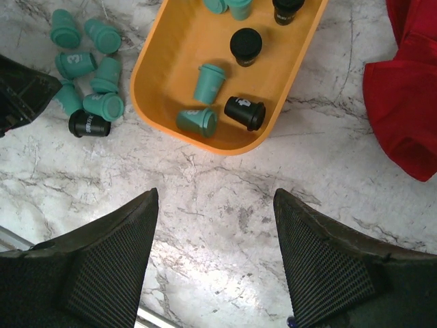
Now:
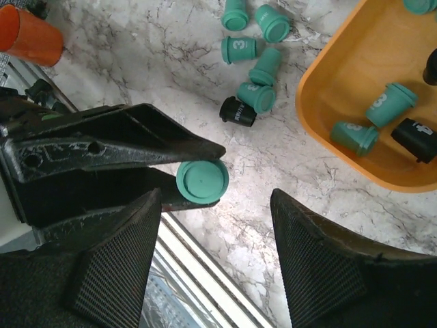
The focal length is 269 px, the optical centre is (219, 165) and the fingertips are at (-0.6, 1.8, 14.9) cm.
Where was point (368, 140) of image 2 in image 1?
[205, 120]
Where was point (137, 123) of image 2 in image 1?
out of view
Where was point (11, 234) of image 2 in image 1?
out of view
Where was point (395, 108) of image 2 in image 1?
[213, 86]
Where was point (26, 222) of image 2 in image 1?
out of view
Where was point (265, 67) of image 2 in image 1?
[104, 76]
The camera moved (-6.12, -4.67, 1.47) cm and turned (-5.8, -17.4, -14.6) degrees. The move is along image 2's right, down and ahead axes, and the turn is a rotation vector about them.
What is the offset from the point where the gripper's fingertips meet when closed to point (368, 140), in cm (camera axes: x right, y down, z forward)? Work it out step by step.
Match in image 1: (205, 120)
Lens distortion: small
Corrected for the turn = (205, 120) rotated by (5.8, 17.4, 14.6) degrees = (304, 98)
Parallax in x = 304 - 368 = -64 px
Pixels from centre = 304 - 219 = 85 px
Depth = (focal length * move right - pixels from centre * move ahead) / parallax = (269 * (-6.12) - 85 * 1.47) / (-64) = (-1646.28 - 124.95) / (-64) = -1771.23 / (-64) = 27.7 cm
Right of the camera = (x - centre x) * depth / focal length = (368 - 219) * 27.7 / 269 = 15.3 cm
Down from the camera = (y - centre y) * depth / focal length = (140 - 165) * 27.7 / 269 = -2.6 cm
Offset = (right, down, depth) - fingertips = (15.3, -2.6, 27.7) - (-0.6, 1.8, 14.9) = (15.9, -4.4, 12.8) cm
If I closed now, would that point be between the fingertips? no
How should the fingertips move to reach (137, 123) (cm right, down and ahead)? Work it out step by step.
Match in image 1: out of view, so can't triangulate
Estimated depth ≈ 18.9 cm
Right of the camera = (x - centre x) * depth / focal length = (137 - 219) * 18.9 / 269 = -5.8 cm
Down from the camera = (y - centre y) * depth / focal length = (123 - 165) * 18.9 / 269 = -3.0 cm
Offset = (right, down, depth) - fingertips = (-5.8, -3.0, 18.9) - (-0.6, 1.8, 14.9) = (-5.2, -4.8, 4.0) cm
If I closed now, would that point be between the fingertips? no
